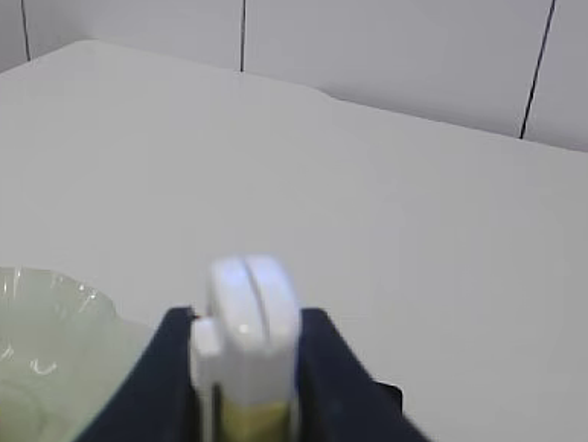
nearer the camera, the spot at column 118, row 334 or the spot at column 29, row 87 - The spot at column 118, row 334.
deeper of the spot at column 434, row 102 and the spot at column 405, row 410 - The spot at column 434, row 102.
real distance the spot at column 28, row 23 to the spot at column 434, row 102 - 72cm.
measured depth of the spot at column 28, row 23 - 126cm.
